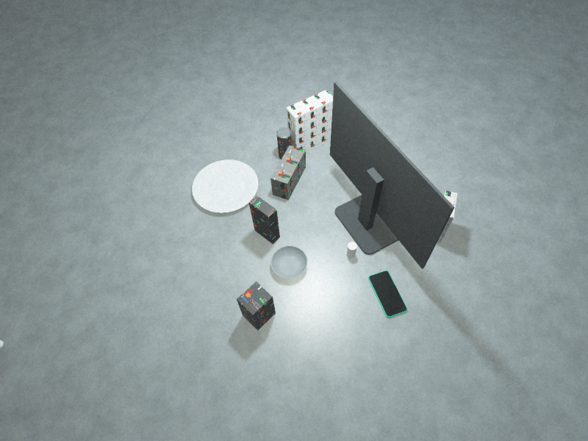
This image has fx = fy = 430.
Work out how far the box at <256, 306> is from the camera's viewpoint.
Approx. 1.21 m.
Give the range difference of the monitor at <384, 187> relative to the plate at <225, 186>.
Approx. -0.33 m.
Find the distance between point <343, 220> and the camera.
Approx. 1.50 m.
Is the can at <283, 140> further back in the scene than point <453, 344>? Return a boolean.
True
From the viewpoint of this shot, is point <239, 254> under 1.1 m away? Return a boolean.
False
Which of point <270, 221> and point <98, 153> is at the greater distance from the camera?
Point <98, 153>.
